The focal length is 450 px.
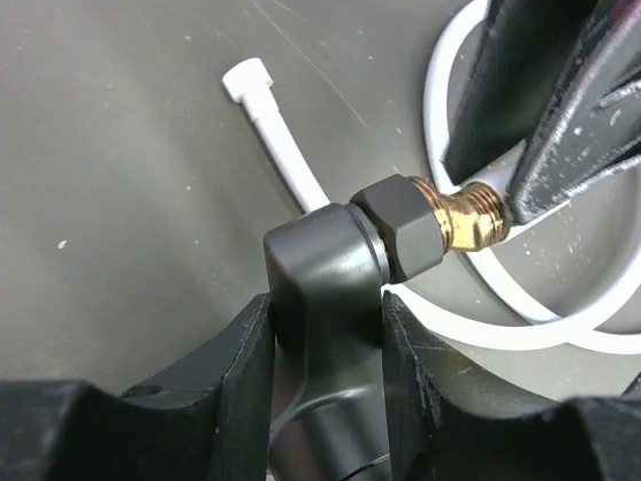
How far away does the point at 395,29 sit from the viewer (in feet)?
0.945

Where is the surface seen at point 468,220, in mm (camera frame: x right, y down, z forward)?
(42, -6, 127)

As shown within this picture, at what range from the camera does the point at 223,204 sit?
0.236 m

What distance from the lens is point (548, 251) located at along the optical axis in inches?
12.38

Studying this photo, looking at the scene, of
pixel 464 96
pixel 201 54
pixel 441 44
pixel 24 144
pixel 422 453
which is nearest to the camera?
pixel 422 453

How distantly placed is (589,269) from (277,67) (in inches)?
10.38

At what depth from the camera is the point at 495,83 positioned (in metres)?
0.137

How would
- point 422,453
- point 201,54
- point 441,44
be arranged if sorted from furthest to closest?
point 441,44, point 201,54, point 422,453

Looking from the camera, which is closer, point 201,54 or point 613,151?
point 613,151

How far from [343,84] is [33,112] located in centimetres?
16.2

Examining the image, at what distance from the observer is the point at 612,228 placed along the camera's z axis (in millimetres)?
341

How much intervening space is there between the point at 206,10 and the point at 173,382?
22.6cm

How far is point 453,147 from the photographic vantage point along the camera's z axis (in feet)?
0.485

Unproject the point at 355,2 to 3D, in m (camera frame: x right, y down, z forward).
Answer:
(0.021, -0.147, 0.279)

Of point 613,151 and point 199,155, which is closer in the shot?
point 613,151

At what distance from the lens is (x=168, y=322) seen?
0.220 metres

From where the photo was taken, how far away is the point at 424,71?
293 mm

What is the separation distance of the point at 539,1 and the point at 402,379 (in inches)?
4.48

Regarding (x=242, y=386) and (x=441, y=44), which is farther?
(x=441, y=44)

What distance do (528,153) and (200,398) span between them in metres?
0.103

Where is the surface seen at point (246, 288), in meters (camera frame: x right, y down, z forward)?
(-0.038, 0.025, 0.235)

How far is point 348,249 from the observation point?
0.115 m

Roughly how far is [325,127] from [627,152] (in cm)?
16.7
